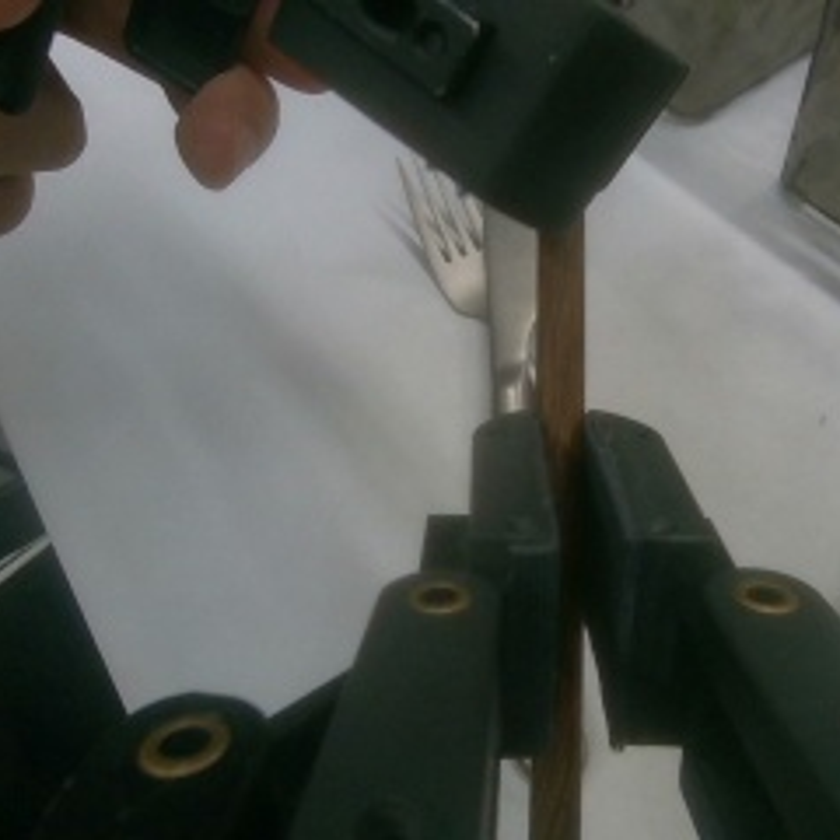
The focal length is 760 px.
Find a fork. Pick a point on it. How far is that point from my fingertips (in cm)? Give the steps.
Where the fingertips would meet: at (553, 465), depth ~ 11.2 cm
Fork: at (453, 246), depth ~ 26.4 cm
Ahead = object depth - fingertip depth = 26.4 - 11.2 = 15.2 cm
Right of the fingertips ~ -2.2 cm
Down from the fingertips ~ -6.7 cm
Total distance = sqrt(ahead**2 + right**2 + down**2) = sqrt(15.2**2 + (-2.2)**2 + (-6.7)**2) = 16.8 cm
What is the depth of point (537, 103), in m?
0.076
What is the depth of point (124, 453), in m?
0.243
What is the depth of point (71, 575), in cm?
22.4
